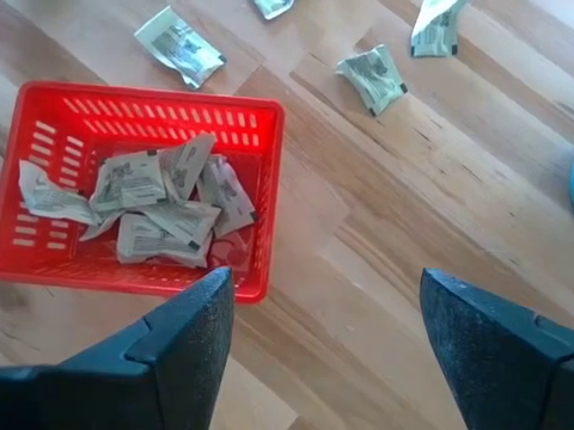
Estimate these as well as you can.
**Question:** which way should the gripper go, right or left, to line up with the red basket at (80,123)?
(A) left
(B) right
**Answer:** (A) left

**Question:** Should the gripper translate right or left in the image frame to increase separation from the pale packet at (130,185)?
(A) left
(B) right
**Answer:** (B) right

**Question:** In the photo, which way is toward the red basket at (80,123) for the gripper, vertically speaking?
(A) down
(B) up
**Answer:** (B) up

